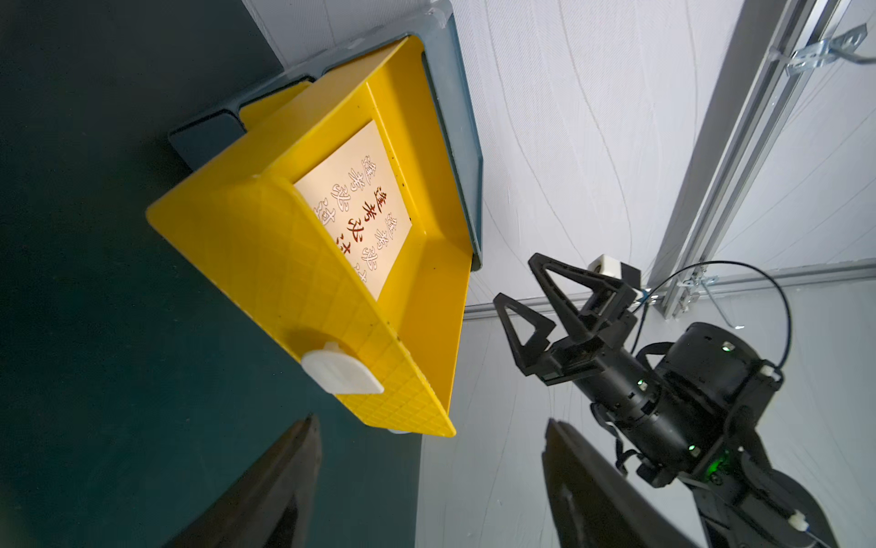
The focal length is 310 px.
Question: Robot self-check: advance 7 centimeters in gripper direction; still short of the rounded white tab handle near (341,372)? True or false?
Answer: False

Question: Is the gripper to the left of the rounded white tab handle near (341,372) in the image? True or false?
Answer: False

